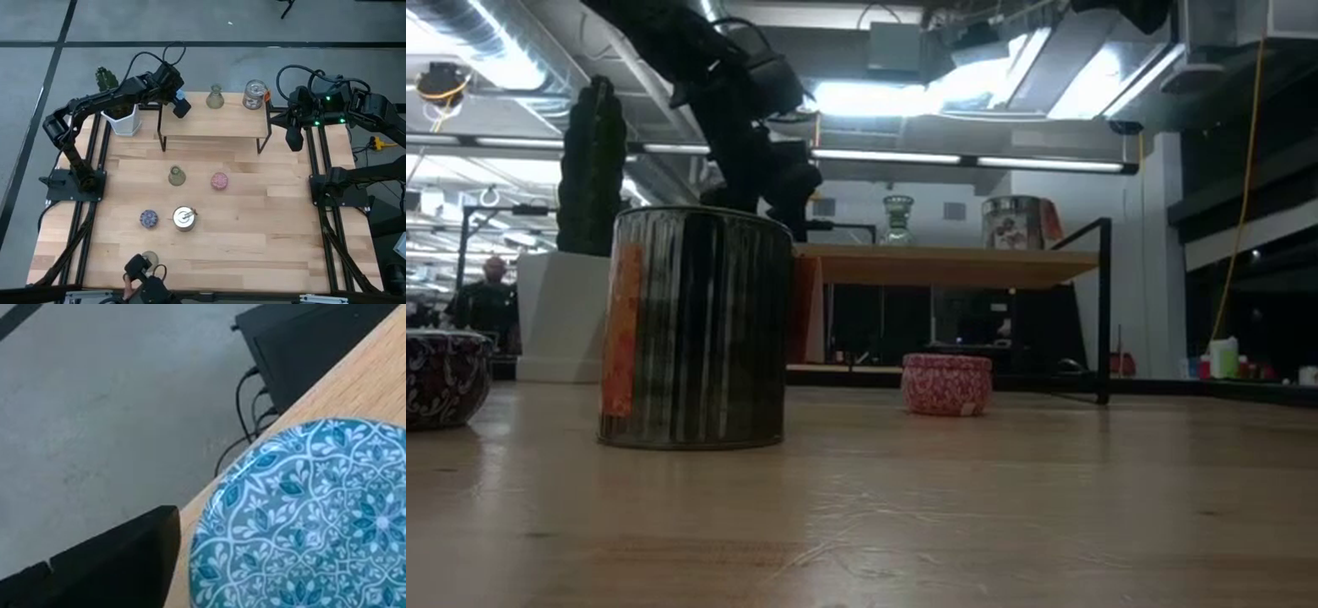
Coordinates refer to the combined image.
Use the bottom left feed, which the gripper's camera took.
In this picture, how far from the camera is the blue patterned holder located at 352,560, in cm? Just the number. 8.0
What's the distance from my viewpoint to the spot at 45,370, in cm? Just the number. 145.7
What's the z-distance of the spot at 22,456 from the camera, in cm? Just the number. 138.8
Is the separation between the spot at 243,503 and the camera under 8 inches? yes
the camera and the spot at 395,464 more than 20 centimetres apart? no
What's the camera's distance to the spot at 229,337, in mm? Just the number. 1305
